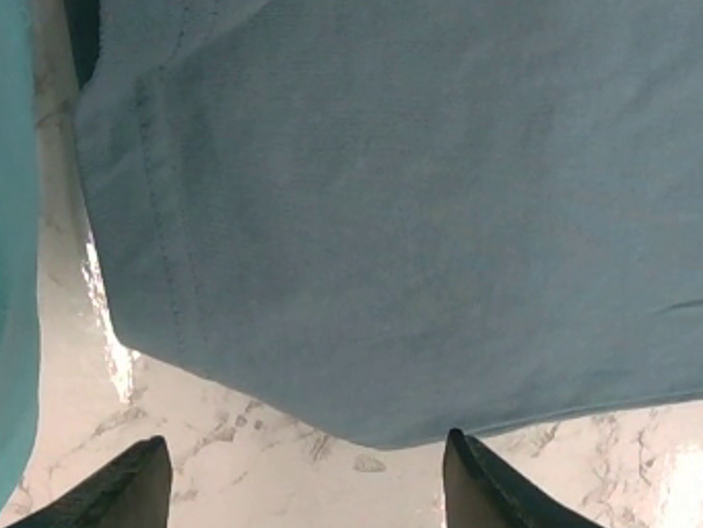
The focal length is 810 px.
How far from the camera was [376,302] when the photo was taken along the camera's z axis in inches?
8.75

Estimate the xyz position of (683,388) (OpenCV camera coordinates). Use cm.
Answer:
(10.4, 3.9, 25.4)

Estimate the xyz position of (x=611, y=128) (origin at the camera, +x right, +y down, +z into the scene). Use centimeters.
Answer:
(6.7, -3.4, 21.7)

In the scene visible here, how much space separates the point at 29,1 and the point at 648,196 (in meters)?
0.163

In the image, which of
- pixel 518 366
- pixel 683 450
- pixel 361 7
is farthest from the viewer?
pixel 683 450

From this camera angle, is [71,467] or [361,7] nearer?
[361,7]

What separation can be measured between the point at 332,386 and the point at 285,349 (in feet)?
0.063

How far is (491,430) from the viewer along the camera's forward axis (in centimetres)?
24.7

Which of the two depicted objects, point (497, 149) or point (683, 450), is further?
point (683, 450)

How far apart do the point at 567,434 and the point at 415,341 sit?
0.216ft

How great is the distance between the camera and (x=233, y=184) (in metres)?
0.203

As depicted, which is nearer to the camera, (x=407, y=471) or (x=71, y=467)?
(x=71, y=467)

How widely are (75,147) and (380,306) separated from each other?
0.089m

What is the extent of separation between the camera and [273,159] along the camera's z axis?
203 millimetres

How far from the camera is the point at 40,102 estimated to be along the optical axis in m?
0.190

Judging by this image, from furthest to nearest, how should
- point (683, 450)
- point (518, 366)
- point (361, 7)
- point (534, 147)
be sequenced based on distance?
point (683, 450) > point (518, 366) > point (534, 147) > point (361, 7)

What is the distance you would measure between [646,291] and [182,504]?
152 mm

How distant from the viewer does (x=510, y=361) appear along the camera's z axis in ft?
0.786

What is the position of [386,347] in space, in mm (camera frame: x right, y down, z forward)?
(10, 24, 229)

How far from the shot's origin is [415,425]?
24.1 centimetres

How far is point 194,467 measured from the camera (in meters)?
0.236

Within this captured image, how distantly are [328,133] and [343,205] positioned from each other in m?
0.019

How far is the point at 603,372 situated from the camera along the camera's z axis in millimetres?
247
